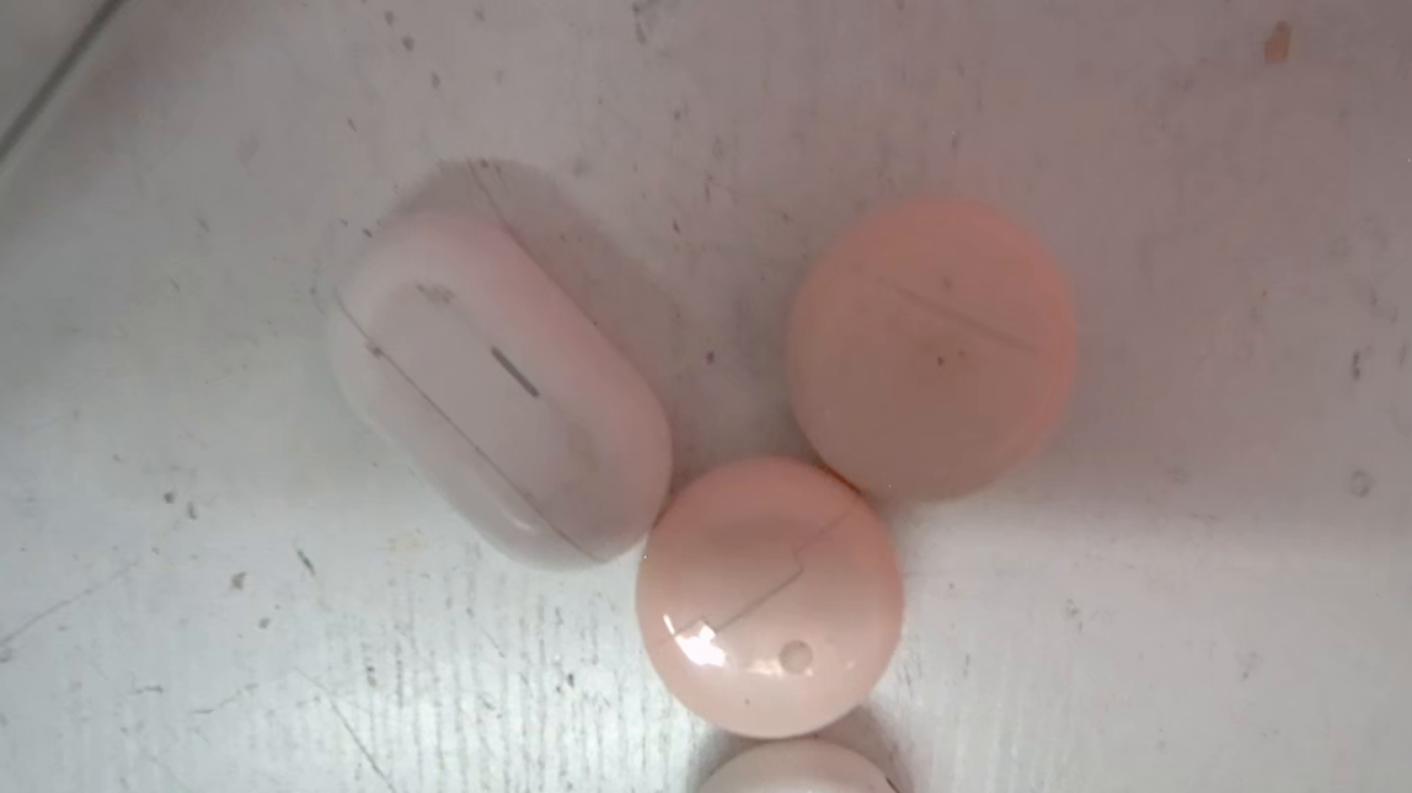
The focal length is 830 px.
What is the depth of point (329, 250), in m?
0.156
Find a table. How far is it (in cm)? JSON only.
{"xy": [1369, 642], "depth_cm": 16.4}
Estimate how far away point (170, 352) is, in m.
0.161
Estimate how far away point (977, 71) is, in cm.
14.6
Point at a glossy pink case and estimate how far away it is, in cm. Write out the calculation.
Location: (769, 598)
Edges: (769, 459), (769, 737)
Size in the image = 737 - 459 = 278 px
True size ≈ 4.7 cm
Depth = focal length * true size / size in the image = 830 * 4.7 / 278 = 14.0 cm
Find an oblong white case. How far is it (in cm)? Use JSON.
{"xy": [501, 387], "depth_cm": 13.7}
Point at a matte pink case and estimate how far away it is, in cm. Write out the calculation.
Location: (935, 348)
Edges: (787, 365), (1077, 333)
Size in the image = sqrt((1077 - 787)^2 + (365 - 333)^2) = 292 px
True size ≈ 4.8 cm
Depth = focal length * true size / size in the image = 830 * 4.8 / 292 = 13.6 cm
